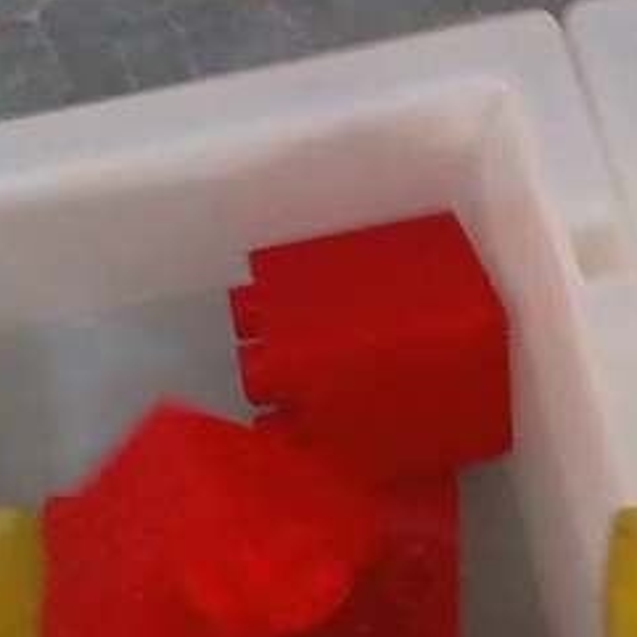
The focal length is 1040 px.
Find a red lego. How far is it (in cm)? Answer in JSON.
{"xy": [374, 326], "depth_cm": 16.4}
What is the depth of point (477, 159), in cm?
15.5
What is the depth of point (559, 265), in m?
0.133
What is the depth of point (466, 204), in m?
0.170
